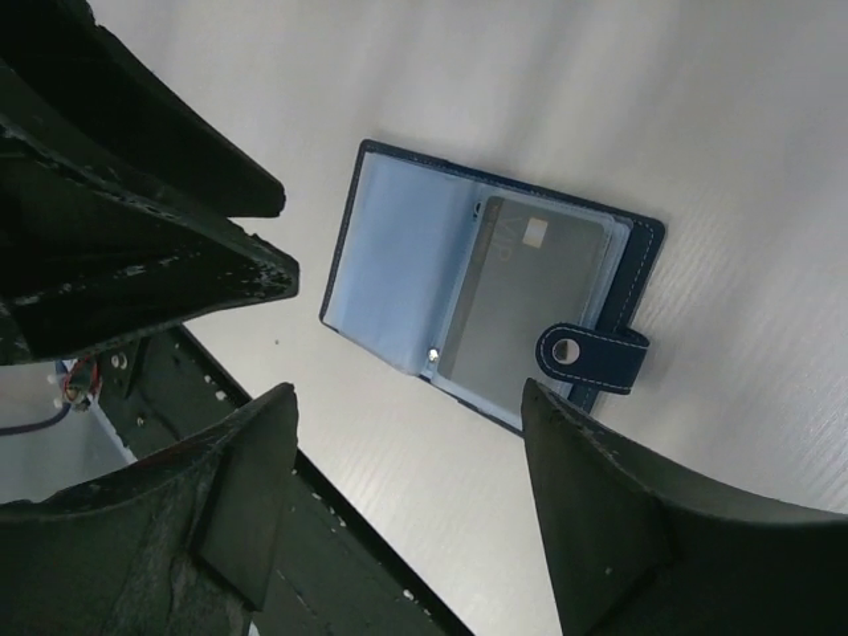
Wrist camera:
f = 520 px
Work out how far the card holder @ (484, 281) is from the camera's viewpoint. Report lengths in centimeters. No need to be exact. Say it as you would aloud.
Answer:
Twenty-three centimetres.
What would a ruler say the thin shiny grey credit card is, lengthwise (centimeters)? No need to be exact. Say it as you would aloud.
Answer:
Nine centimetres.
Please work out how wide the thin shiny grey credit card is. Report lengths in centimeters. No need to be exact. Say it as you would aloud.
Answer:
Six centimetres.
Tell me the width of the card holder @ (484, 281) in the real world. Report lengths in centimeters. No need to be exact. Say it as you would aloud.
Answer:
Ten centimetres.
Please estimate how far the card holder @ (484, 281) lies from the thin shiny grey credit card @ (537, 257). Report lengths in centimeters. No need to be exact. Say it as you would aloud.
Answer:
Three centimetres.
